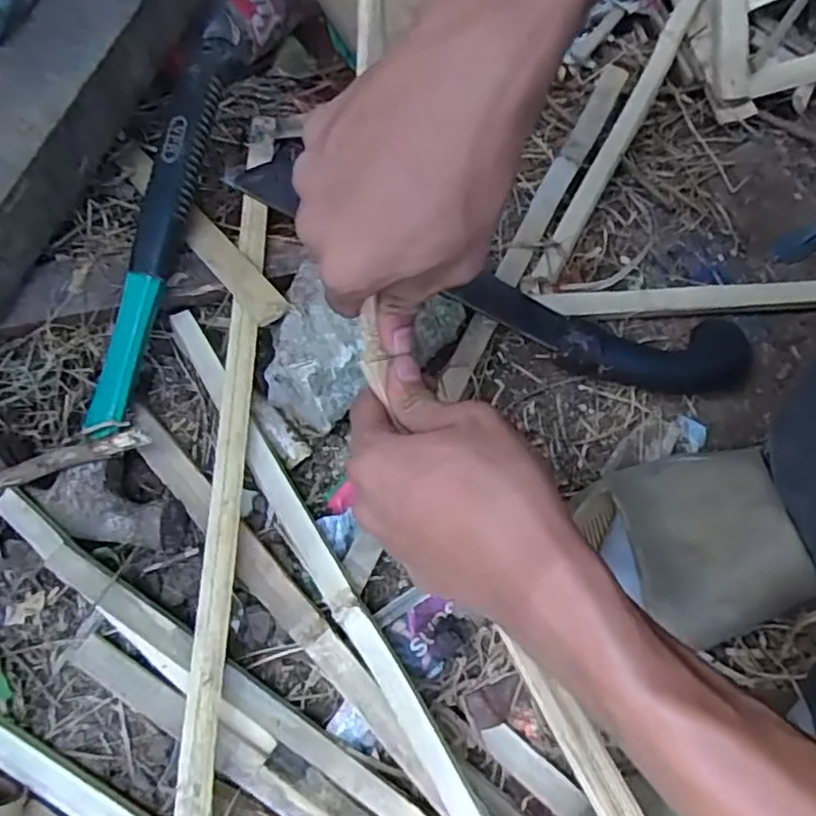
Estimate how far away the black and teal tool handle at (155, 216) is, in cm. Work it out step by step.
Edge pixels: (217, 38), (95, 441)
Real size ≈ 27.3 cm
Size in pixels = √((217 − 95)² + (441 − 38)²) = 421 px
Focal length ≈ 660 px
Distance = focal length × real size ÷ size in pixels = 660 × 27.3 ÷ 421 = 42.8 cm
